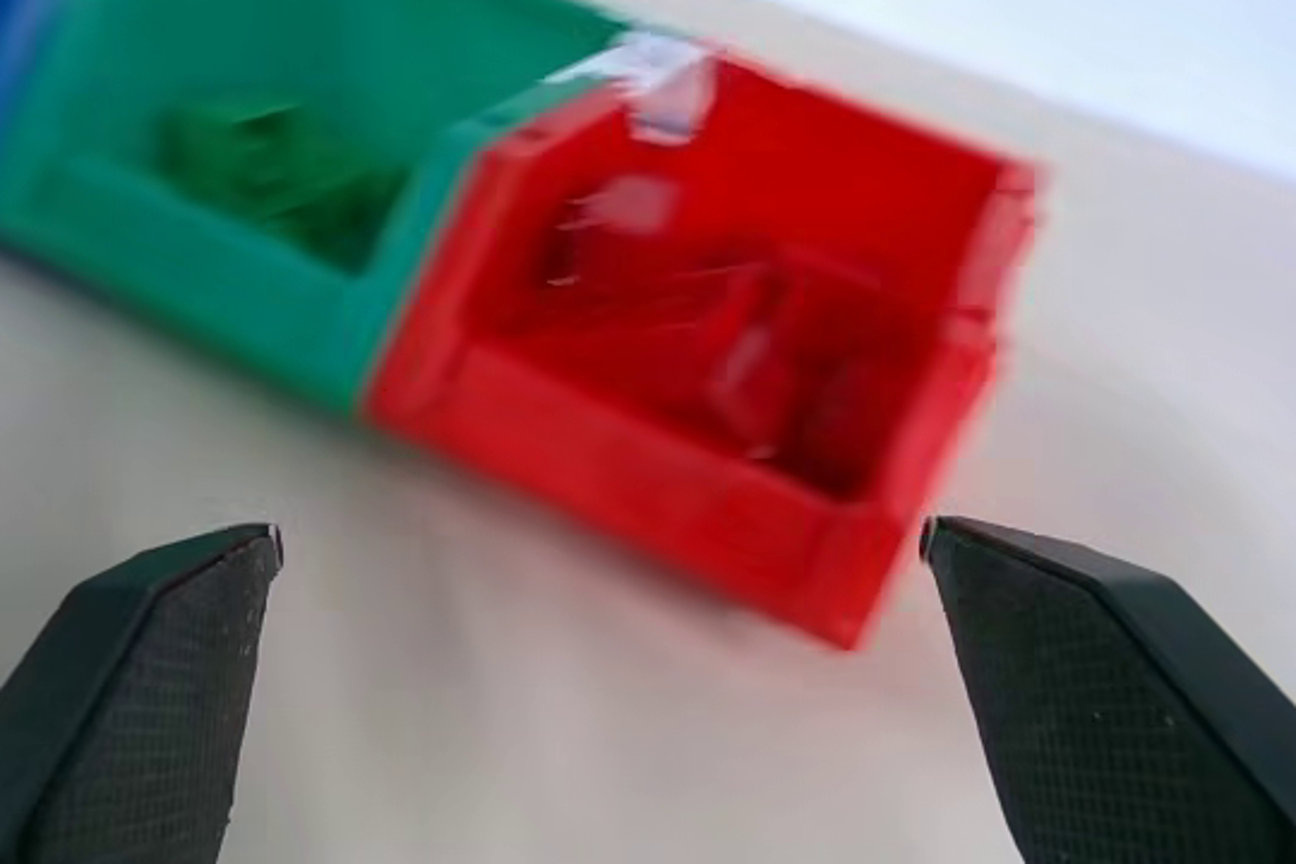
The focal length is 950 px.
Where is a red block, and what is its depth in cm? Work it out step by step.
Location: (714, 342)
Edges: (469, 185), (961, 420)
Apparent size = √((961 − 469)² + (420 − 185)²) = 545 px
True size ≈ 11.9 cm
Depth = focal length × true size / apparent size = 950 × 11.9 / 545 = 20.7 cm
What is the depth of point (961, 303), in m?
0.217
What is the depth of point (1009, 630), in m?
0.086
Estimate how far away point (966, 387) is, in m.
0.199
